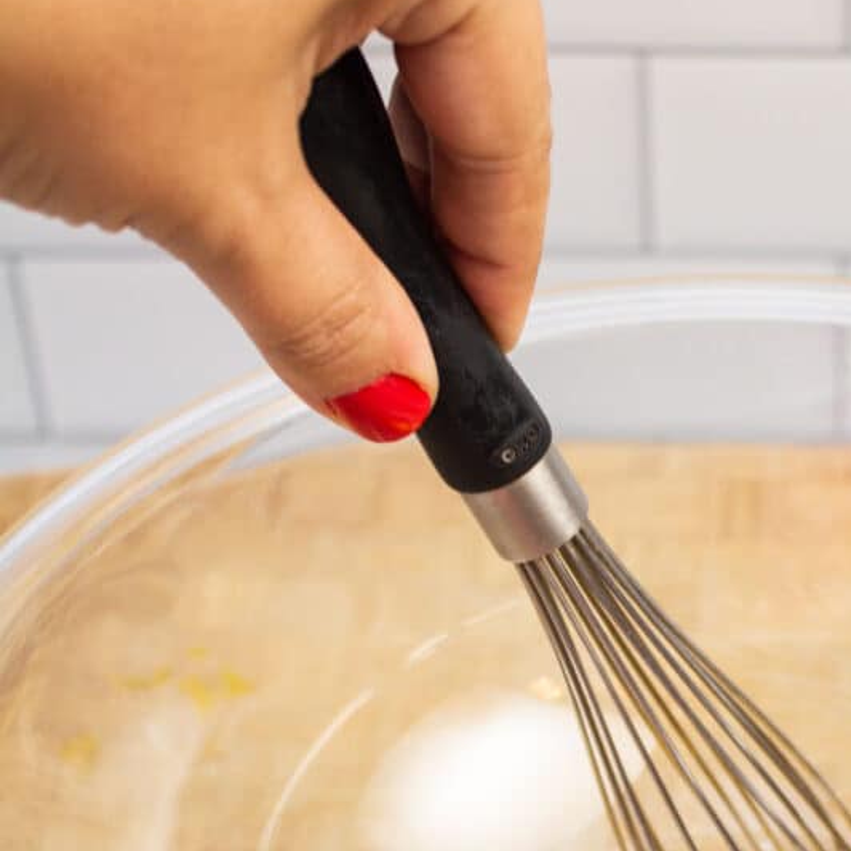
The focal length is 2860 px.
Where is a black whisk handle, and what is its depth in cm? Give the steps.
Location: (411, 248)
Edge pixels: (327, 67), (511, 479)
Size in the image = sqrt((511 - 327)**2 + (479 - 67)**2) = 451 px
Real size ~ 7.3 cm
Distance = focal length * real size / size in the image = 2860 * 7.3 / 451 = 46.3 cm
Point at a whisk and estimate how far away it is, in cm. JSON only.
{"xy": [624, 655], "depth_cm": 53.8}
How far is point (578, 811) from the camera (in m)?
0.629
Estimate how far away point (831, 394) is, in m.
0.609
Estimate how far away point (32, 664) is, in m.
0.536
